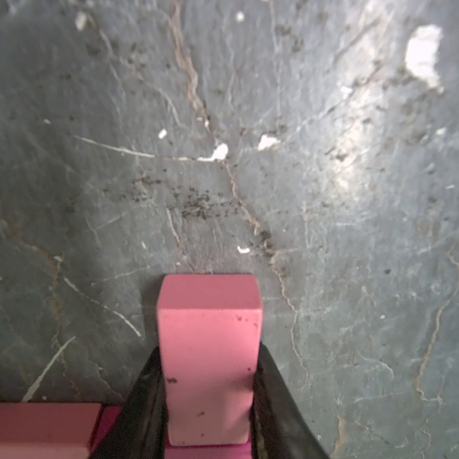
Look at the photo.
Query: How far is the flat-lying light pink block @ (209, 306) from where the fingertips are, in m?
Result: 0.039
